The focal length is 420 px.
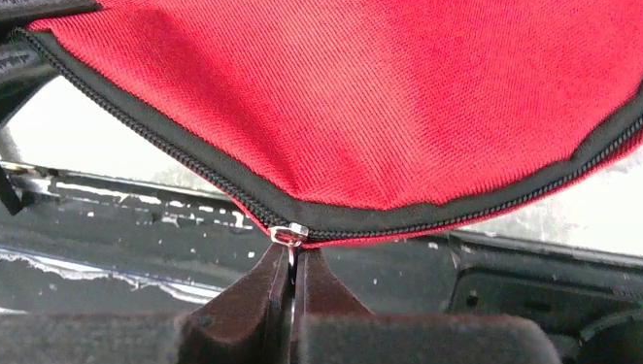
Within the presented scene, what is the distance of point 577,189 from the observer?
22.5cm

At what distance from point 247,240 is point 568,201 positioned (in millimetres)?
189

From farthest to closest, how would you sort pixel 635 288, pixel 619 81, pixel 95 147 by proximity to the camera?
1. pixel 95 147
2. pixel 635 288
3. pixel 619 81

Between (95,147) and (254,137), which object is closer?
(254,137)

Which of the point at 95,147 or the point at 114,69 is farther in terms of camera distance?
the point at 95,147

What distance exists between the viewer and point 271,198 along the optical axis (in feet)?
0.423

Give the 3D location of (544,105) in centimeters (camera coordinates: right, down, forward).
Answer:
(7.5, -2.6, 14.3)

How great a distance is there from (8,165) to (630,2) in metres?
0.365

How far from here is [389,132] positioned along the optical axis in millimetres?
137

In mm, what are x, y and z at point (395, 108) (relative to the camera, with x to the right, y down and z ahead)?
(24, -24, 139)

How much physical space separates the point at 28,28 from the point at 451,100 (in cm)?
13.5

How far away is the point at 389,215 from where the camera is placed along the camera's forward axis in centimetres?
13.3

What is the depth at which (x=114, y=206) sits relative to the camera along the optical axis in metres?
0.284

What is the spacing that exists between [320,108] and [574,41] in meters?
0.094

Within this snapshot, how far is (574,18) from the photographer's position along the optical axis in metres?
0.153

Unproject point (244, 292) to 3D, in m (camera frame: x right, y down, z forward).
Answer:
(-0.017, 0.024, 0.090)

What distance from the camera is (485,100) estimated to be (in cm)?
14.3

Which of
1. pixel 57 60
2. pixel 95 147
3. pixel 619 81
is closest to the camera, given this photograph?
pixel 57 60

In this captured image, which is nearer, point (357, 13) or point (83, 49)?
point (83, 49)

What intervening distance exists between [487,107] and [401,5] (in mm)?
47

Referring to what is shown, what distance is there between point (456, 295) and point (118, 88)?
209mm

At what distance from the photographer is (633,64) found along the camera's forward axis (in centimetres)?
15.1

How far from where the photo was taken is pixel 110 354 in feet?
0.101
